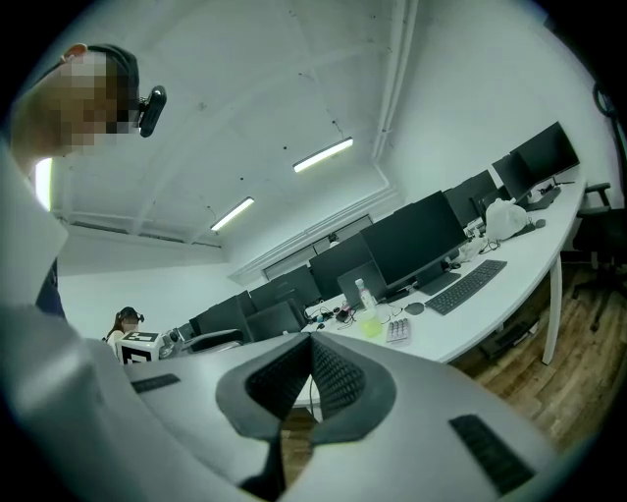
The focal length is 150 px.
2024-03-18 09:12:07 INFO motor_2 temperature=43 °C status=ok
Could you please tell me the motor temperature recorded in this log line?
43 °C
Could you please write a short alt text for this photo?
A wide-angle view past a dark gripper shows a room with computer equipment and two people wearing headgear.
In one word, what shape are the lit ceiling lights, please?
Rectangular
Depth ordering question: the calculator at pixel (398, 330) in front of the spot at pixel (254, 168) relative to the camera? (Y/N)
Y
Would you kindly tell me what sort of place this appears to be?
An indoor office
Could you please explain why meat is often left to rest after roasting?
Resting lets the juices settle back through the meat, so less is lost when it is carved.
